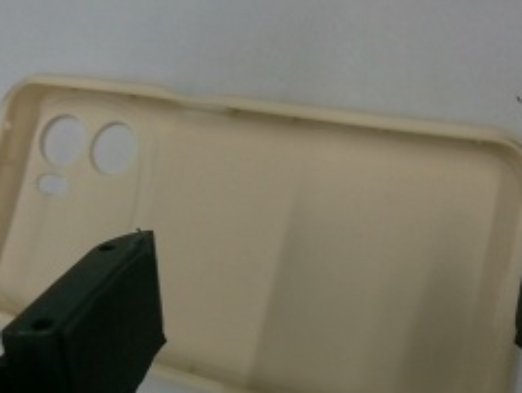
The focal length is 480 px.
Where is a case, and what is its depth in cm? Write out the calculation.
Location: (255, 262)
Edge pixels: (228, 388), (271, 104)
Size in pixels = sqrt((271 - 228)^2 + (388 - 104)^2) = 287 px
Real size: about 8.4 cm
Depth = focal length * real size / size in pixels = 480 * 8.4 / 287 = 14.0 cm
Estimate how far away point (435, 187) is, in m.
0.130
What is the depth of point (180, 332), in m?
0.142
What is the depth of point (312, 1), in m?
0.150
